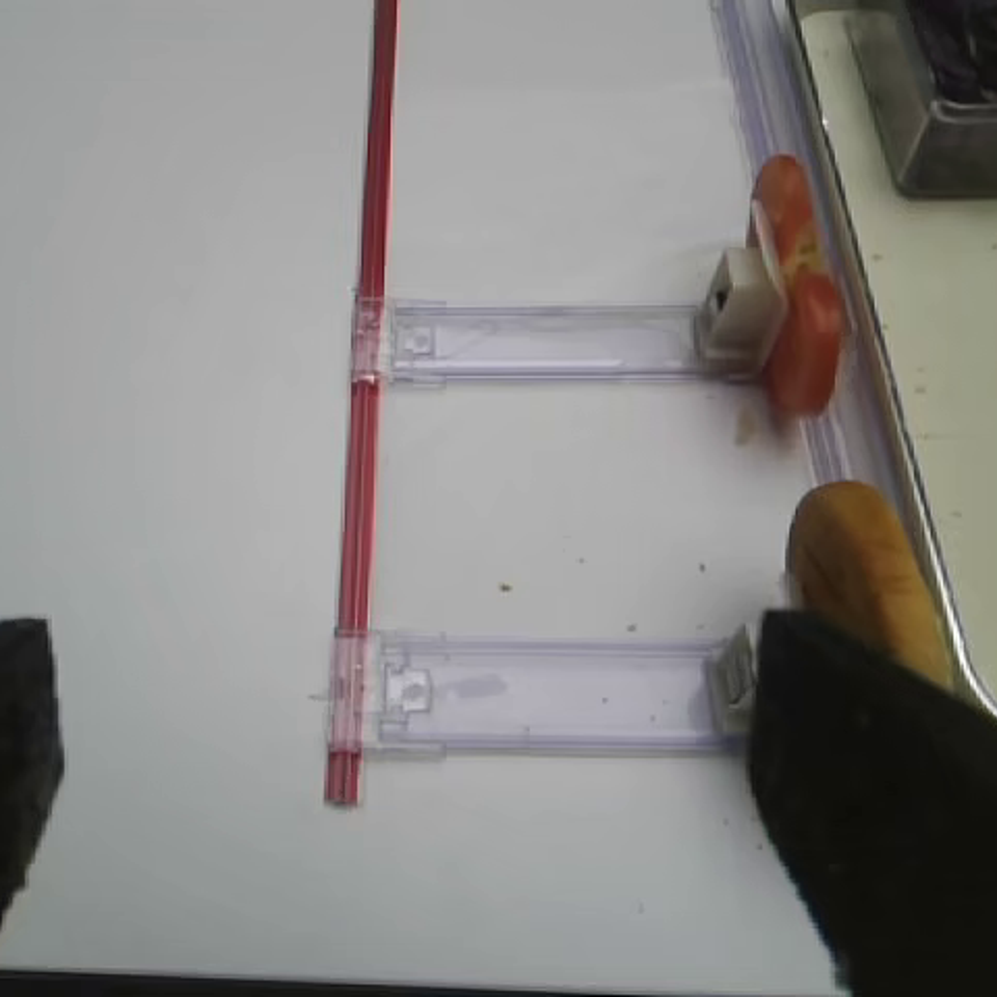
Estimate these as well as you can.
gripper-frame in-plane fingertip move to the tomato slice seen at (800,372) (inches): right: 5, down: 1
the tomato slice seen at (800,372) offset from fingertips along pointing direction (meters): 0.21
